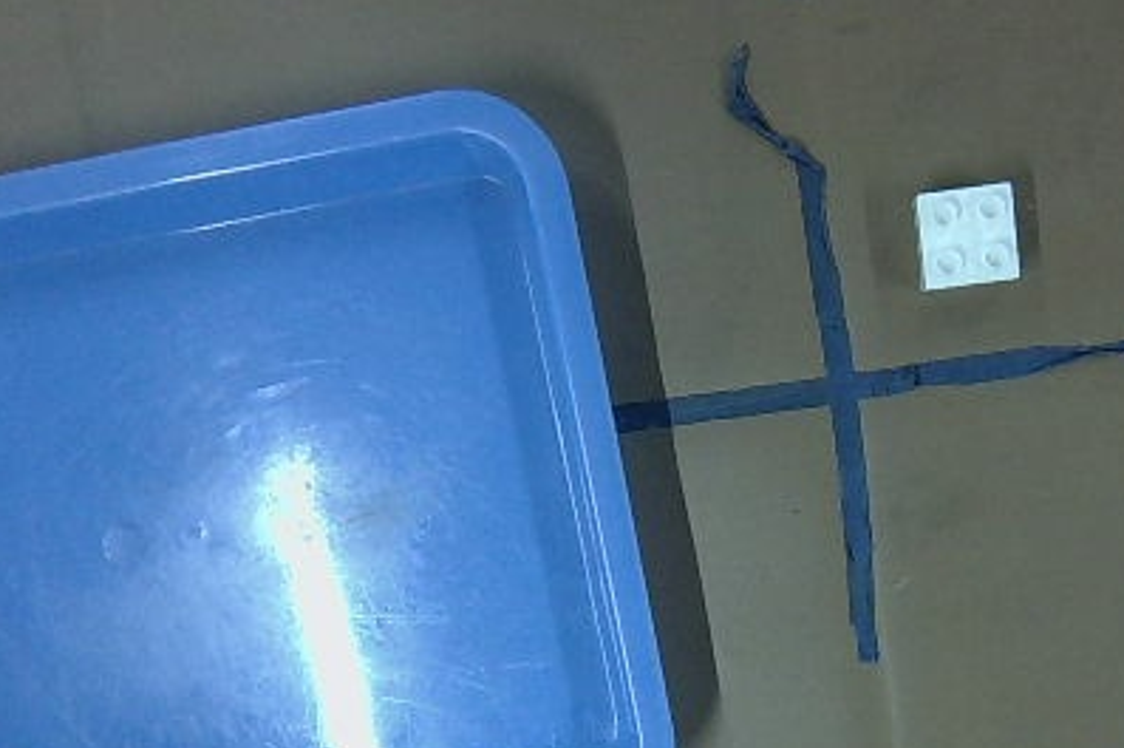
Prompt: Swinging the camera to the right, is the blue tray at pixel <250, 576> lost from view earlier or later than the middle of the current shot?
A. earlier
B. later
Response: A

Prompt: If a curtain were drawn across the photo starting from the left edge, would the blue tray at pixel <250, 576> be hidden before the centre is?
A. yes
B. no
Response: A

